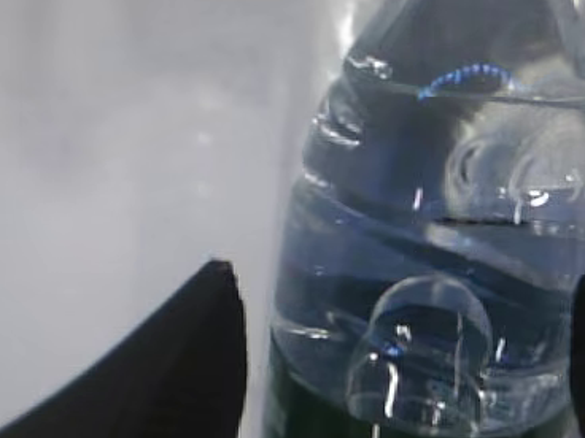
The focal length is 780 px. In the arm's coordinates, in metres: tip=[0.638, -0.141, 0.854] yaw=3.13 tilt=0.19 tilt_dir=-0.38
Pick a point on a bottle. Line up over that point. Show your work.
Bottle: at (447, 195)
Spot straight below the gripper: (401, 279)
Gap right in the image ≈ 0.006 m
Gap up in the image ≈ 0.011 m
Image right, in the arm's axes = (cos(yaw), sin(yaw)) = (cos(3.13), sin(3.13)) = (-1.000, 0.012)
Image up, in the arm's axes = (-sin(yaw), cos(yaw)) = (-0.012, -1.000)
Move = gap right × image right + gap up × image up = 0.006 × (-1.000, 0.012) + 0.011 × (-0.012, -1.000) = (-0.006, -0.011) m
Target = tip + move = (0.638, -0.141) + (-0.006, -0.011) = (0.632, -0.152) m
Length of the move = √((-0.006)² + (-0.011)²) = 0.013 m
Already lined up (within 0.02 m)? 0.013 < 0.02, so yes
